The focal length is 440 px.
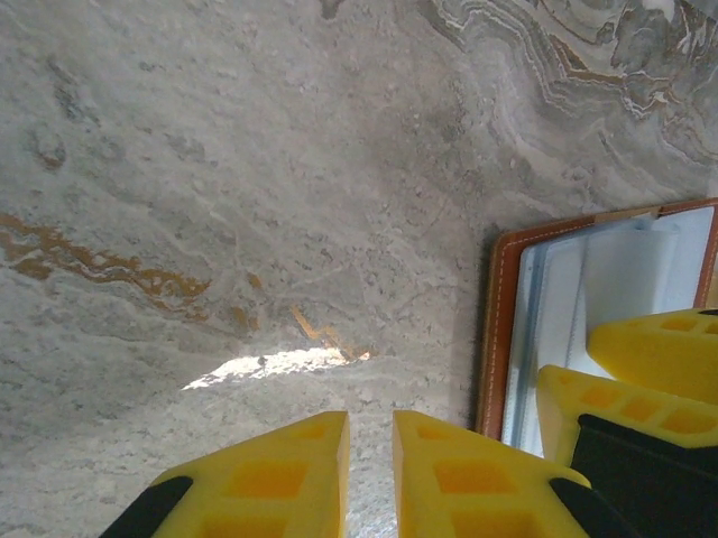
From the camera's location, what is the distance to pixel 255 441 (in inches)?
2.95

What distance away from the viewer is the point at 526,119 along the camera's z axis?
0.14 metres

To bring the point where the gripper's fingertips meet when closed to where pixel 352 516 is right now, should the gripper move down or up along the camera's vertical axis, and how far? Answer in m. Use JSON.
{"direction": "down", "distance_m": 0.047}

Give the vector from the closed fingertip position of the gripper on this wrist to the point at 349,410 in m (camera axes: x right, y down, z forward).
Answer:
(-0.006, 0.007, 0.039)

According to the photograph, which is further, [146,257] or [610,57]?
[610,57]

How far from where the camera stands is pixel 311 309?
4.54 inches

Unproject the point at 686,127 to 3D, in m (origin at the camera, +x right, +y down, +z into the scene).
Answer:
(0.139, -0.062, 0.189)

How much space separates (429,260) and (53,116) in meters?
0.10

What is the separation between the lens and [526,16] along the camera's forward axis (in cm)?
12.7

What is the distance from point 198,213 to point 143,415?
0.05 m

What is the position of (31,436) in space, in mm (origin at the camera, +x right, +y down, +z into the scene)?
(-68, 34, 89)

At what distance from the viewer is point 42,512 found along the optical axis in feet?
0.31

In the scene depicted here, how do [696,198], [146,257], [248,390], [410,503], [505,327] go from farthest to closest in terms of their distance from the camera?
[696,198] > [505,327] > [248,390] > [146,257] > [410,503]

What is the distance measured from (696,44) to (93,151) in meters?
0.22

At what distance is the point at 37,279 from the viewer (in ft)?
0.27

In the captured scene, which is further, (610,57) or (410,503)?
(610,57)

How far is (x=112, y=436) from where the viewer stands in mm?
97

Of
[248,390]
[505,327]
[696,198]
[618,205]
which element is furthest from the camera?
[696,198]

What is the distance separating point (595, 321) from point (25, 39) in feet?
0.63

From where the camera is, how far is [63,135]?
0.258 feet

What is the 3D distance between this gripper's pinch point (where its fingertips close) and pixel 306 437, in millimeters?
21

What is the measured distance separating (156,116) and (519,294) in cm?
11.9

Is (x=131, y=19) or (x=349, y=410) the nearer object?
(x=131, y=19)

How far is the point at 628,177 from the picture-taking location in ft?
0.58

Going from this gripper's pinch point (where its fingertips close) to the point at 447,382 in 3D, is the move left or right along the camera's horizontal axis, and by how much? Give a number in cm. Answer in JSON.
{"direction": "right", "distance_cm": 2.7}

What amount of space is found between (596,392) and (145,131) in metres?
0.14

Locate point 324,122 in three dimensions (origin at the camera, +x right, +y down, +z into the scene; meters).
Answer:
(-0.009, -0.035, 0.104)
